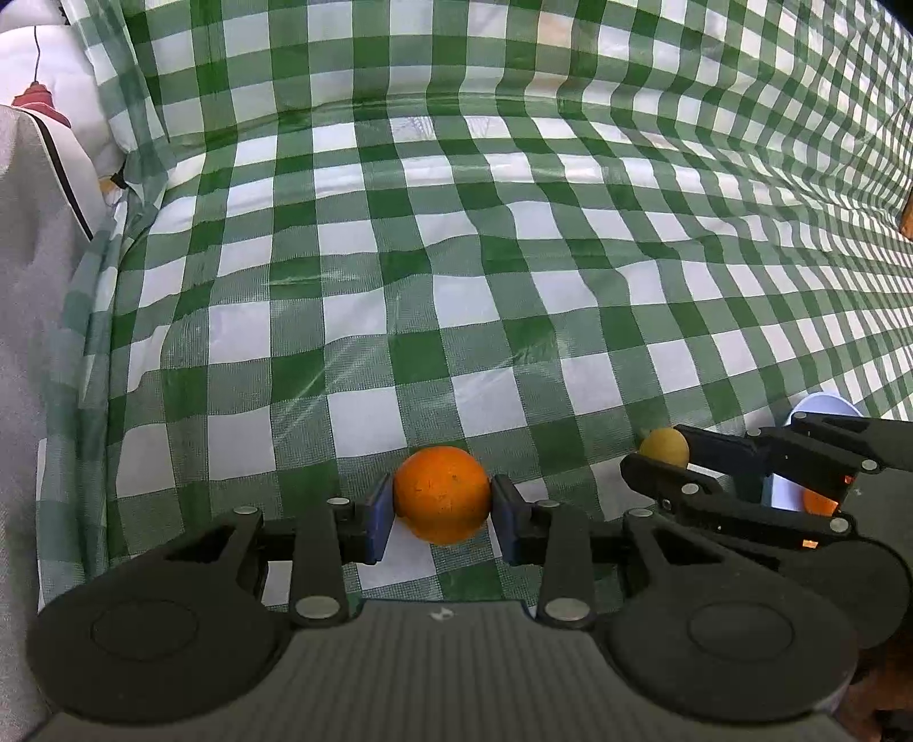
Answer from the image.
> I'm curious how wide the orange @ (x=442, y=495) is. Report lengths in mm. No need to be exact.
35 mm
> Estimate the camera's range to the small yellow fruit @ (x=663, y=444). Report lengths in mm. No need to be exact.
175 mm
